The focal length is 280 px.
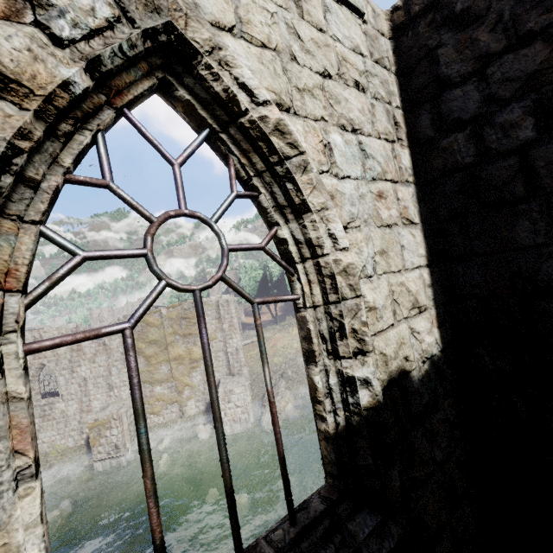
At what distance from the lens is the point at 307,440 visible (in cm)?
1773

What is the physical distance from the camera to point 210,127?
5.65 feet

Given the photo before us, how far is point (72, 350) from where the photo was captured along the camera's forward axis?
2297 centimetres

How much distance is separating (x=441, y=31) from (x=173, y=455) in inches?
953

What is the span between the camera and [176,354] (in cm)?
2369

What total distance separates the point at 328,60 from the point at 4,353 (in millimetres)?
2822

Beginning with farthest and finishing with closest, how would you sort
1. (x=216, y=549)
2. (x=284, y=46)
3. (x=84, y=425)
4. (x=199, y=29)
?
(x=84, y=425) → (x=216, y=549) → (x=284, y=46) → (x=199, y=29)

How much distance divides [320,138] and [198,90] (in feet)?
2.95

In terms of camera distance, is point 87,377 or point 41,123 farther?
point 87,377

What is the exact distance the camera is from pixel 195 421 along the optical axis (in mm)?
22688

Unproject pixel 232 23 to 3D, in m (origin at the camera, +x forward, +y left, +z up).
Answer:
(1.72, 0.28, 1.57)

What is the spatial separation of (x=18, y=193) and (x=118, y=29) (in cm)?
89

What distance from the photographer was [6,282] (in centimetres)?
106

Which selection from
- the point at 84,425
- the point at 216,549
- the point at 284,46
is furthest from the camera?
the point at 84,425

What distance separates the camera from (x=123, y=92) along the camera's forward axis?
1.42 m

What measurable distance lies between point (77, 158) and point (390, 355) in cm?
232

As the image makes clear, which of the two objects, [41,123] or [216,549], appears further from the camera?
[216,549]

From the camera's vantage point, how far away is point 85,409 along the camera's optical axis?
2272 cm

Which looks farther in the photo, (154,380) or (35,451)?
(154,380)

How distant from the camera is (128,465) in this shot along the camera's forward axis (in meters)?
19.4

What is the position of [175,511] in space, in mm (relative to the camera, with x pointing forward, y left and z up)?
(14922, 5432, -12707)

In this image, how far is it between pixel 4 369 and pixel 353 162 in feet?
7.93

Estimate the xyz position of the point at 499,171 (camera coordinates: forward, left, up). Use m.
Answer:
(2.46, -1.98, 0.93)
